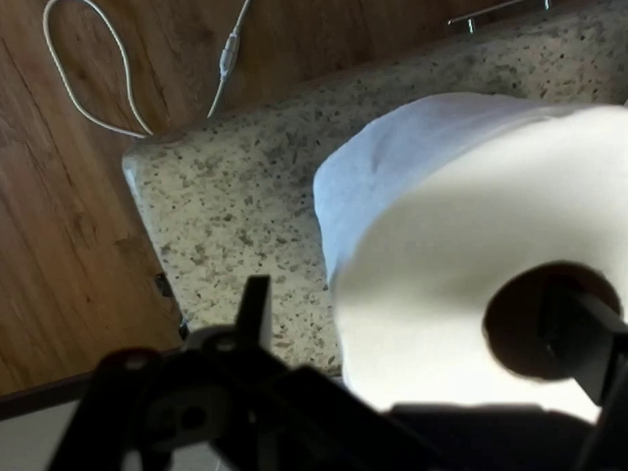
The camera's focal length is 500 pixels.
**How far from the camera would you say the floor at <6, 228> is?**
~120.3 centimetres

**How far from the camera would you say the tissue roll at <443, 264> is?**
~14.9 centimetres

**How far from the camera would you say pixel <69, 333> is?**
~129.7 centimetres

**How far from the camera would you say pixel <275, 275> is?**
~27.7 centimetres

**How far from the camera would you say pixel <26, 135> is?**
~113.0 centimetres

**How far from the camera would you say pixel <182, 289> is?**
~27.9 centimetres

